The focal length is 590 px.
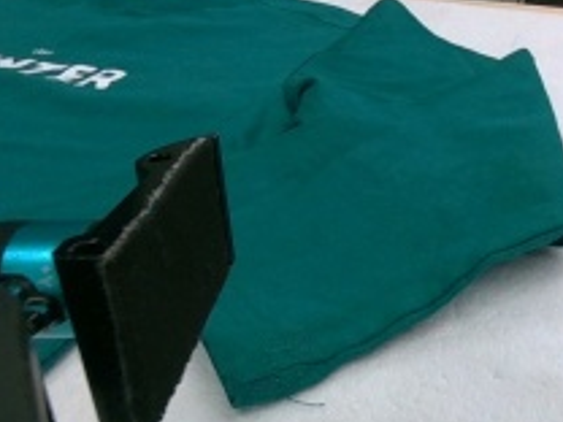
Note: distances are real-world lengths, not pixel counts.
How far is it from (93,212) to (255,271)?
74 millimetres

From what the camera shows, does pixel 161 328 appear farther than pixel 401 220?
No

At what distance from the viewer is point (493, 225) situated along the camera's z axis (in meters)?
0.18

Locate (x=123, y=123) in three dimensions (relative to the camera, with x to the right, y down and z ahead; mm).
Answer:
(-70, -40, 287)

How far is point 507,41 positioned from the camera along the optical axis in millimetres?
333

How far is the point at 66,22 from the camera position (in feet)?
1.36

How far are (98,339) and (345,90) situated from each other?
8.20 inches

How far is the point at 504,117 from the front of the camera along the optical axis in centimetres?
23.7

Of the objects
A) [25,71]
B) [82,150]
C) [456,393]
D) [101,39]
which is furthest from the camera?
[101,39]

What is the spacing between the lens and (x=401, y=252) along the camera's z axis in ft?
0.62

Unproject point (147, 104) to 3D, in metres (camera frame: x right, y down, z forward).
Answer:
(-0.062, -0.051, 0.297)

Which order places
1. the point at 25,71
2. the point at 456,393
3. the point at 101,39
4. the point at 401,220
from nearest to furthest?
1. the point at 456,393
2. the point at 401,220
3. the point at 25,71
4. the point at 101,39

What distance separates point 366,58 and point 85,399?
0.22 m

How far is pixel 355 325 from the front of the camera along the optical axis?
166mm

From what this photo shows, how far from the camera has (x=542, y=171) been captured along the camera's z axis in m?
0.20

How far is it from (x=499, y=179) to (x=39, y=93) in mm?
236

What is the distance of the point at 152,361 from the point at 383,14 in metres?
0.30

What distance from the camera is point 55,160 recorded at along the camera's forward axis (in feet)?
0.87

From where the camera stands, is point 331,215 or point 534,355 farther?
point 331,215

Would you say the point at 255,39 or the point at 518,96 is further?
the point at 255,39

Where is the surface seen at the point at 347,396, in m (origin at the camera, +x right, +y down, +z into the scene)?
(0.018, 0.048, 0.153)

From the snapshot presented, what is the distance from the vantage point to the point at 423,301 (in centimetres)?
16.9

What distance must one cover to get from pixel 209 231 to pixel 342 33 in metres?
0.28
